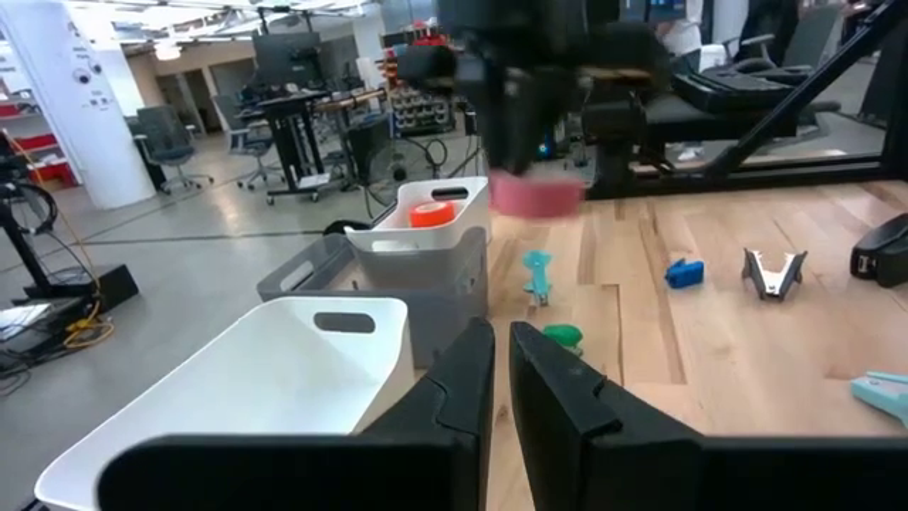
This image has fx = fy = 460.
* **side offset from the gripper to the small white bin at 288,376:** Left: 7in.
* **the small white bin at 288,376 vertical displacement from gripper boresight, wrist camera:** Down: 7in.
* **the small white bin at 288,376 z distance from camera:** 16in.
